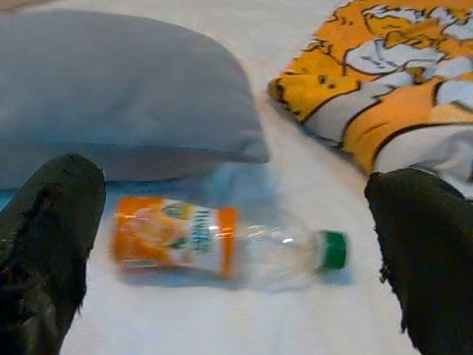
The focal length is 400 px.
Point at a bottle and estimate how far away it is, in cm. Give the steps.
Pixel: (168, 234)
Edge pixels: (115, 229), (345, 262)
Span in pixels = √((345 - 115)² + (262 - 229)²) = 232 px
Real span ≈ 17.2 cm
Distance from the camera = focal length · real span / span in pixels = 400 · 17.2 / 232 = 29.7 cm
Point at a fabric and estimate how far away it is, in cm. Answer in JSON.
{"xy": [408, 78], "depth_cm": 55.0}
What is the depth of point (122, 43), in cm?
35.6
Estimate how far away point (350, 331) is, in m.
0.27
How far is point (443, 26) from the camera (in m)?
0.79
